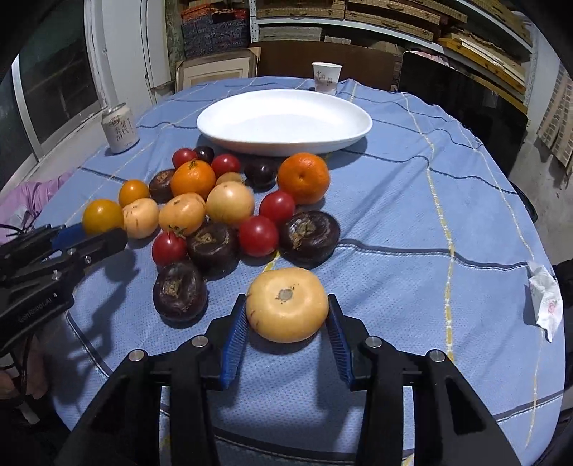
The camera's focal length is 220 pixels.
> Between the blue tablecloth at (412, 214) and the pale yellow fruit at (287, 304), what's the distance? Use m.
0.171 metres
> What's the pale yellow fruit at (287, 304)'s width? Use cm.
4.1 centimetres
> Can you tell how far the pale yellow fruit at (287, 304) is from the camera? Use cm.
10.2 centimetres
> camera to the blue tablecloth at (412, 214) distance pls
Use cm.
20.0 centimetres
